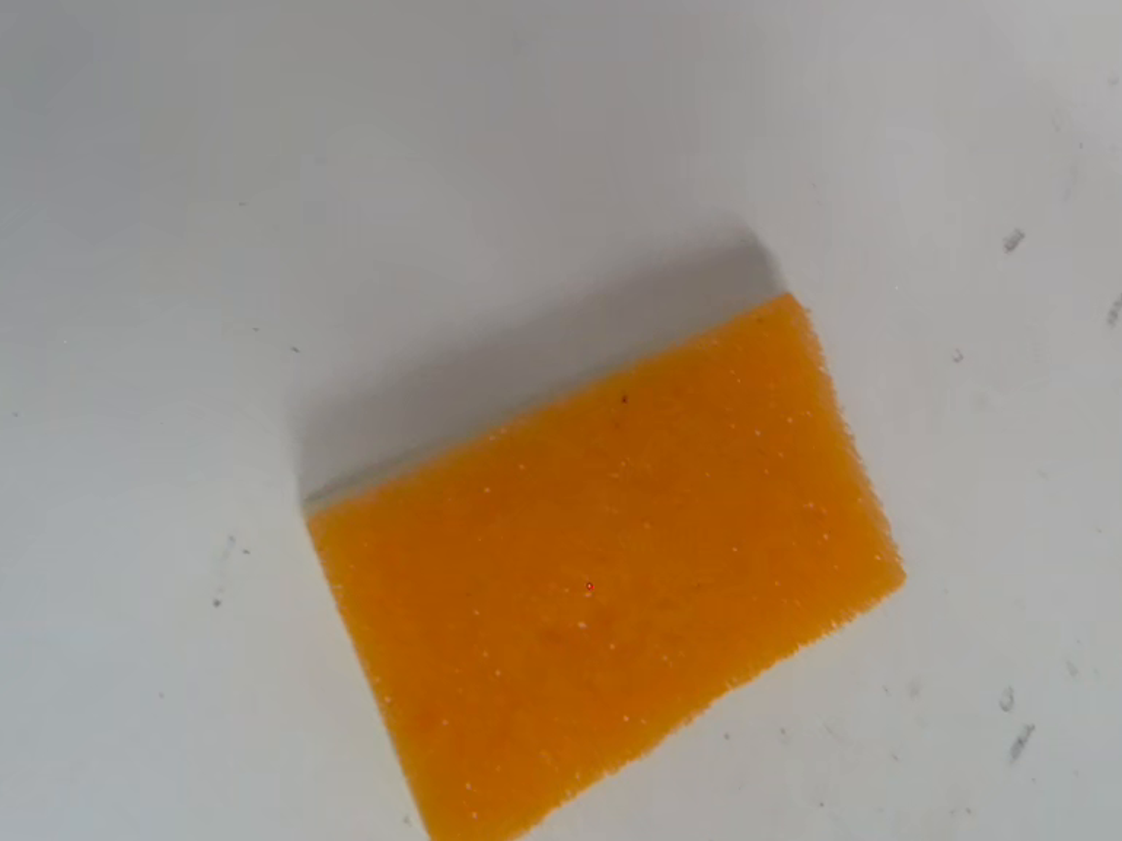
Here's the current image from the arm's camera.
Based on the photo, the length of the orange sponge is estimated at 11 centimetres.
